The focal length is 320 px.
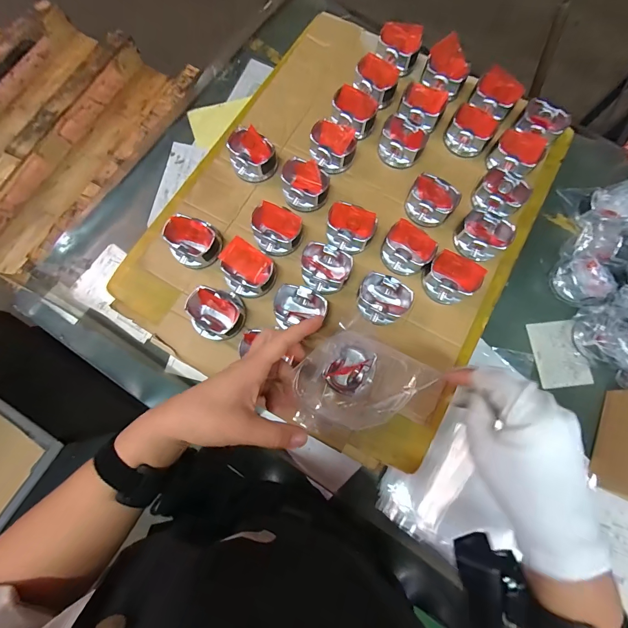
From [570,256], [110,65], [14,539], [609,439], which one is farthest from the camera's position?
[110,65]

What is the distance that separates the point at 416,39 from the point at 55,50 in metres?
1.675

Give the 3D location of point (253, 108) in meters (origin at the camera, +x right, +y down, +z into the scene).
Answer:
(-0.102, -0.349, 0.539)

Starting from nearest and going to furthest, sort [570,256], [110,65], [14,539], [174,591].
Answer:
[174,591]
[14,539]
[570,256]
[110,65]

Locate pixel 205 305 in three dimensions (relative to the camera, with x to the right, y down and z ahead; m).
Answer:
(-0.151, -0.012, 0.443)

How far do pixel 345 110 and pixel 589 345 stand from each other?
1.710 ft

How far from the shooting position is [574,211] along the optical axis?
1.840 feet

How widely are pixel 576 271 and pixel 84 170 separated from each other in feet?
5.491

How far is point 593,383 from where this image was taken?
0.500 meters

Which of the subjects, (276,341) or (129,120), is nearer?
(276,341)

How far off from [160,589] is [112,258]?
498 mm

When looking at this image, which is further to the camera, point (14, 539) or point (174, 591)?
point (14, 539)

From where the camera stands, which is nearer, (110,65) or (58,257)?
(58,257)

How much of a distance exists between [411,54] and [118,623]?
2.400ft

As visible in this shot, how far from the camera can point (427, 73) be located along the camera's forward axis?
1.750 ft

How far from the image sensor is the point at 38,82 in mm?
1372

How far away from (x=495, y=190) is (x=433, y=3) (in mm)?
1650

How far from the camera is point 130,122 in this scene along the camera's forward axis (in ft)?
4.226

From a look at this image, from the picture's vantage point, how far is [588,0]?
1.536m

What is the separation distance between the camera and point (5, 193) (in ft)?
3.843

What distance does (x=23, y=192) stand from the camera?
1227 mm

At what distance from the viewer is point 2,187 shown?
1144 mm

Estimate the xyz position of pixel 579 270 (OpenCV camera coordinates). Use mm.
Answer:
(418, -69, 502)
